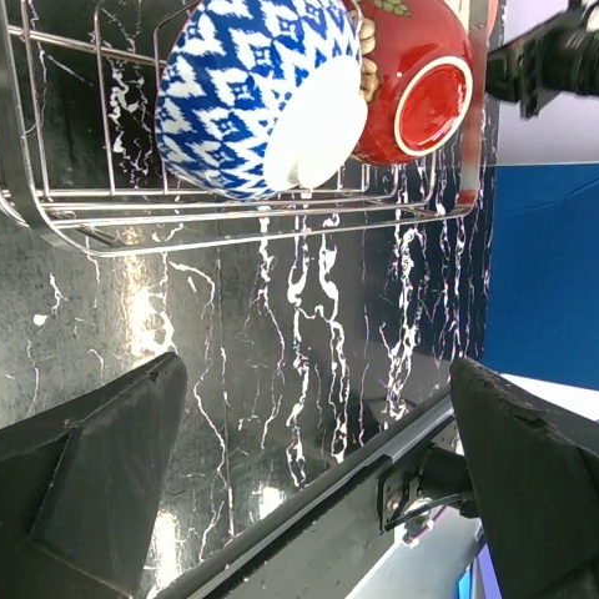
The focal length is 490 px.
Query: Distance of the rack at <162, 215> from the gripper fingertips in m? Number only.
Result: 0.175
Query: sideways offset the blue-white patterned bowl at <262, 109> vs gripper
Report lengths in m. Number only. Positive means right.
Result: -0.024
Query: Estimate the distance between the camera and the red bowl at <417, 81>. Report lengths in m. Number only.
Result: 0.267
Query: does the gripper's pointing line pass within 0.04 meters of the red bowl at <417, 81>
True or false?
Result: false
